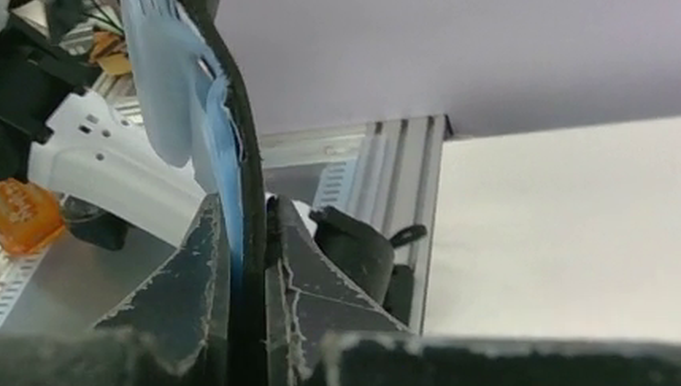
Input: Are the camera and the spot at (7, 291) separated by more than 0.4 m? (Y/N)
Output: Y
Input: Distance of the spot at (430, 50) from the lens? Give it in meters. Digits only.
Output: 0.716
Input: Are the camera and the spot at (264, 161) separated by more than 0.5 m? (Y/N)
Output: Y
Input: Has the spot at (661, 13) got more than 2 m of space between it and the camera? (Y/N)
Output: N
